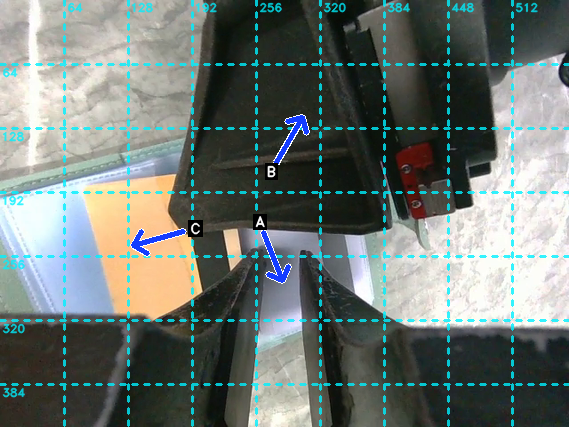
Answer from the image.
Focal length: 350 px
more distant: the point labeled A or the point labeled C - the point labeled A
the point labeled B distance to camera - 0.088 m
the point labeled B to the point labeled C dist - 0.088 m
